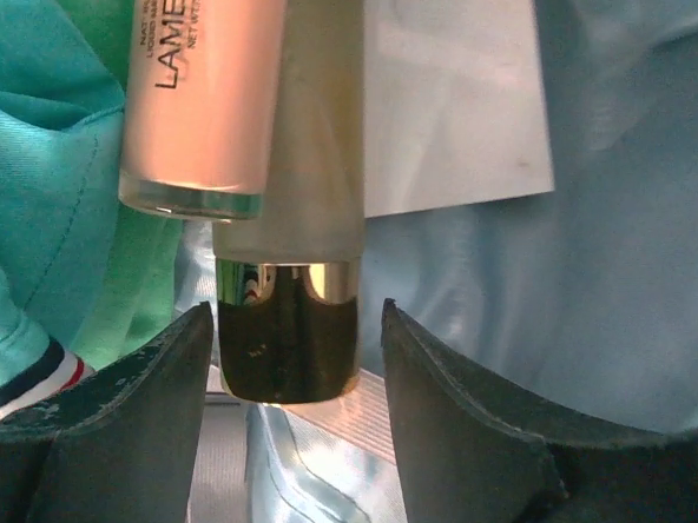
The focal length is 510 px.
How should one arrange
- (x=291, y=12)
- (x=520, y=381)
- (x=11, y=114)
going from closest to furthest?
(x=11, y=114), (x=291, y=12), (x=520, y=381)

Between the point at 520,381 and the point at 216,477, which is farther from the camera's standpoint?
the point at 216,477

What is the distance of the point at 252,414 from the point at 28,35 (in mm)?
146

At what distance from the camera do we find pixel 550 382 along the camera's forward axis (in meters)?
0.139

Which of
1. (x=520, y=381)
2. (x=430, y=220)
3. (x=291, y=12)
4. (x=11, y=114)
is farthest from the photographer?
(x=430, y=220)

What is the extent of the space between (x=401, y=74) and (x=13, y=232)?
0.116 m

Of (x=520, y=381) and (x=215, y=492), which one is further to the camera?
(x=215, y=492)

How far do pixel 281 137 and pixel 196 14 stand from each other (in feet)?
0.103

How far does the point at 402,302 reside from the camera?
16.9 centimetres

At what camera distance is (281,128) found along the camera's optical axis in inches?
4.46

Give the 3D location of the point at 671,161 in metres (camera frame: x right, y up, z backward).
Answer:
(0.083, 0.026, -0.139)

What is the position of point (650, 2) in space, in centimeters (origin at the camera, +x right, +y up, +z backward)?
(8.3, 7.2, -14.8)

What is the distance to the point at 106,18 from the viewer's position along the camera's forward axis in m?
0.095

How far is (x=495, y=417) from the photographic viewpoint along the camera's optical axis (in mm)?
74

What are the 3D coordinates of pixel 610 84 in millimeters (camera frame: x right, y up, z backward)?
(80, 55, -164)

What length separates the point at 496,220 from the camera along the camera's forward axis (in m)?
0.168

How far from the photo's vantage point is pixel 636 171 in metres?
0.149

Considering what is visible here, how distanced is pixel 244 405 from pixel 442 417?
0.119 metres

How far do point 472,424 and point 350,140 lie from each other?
76 millimetres

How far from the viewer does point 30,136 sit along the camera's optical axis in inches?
3.07

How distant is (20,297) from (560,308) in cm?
13.4

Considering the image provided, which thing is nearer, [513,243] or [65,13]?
[65,13]

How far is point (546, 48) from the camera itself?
16.0 cm
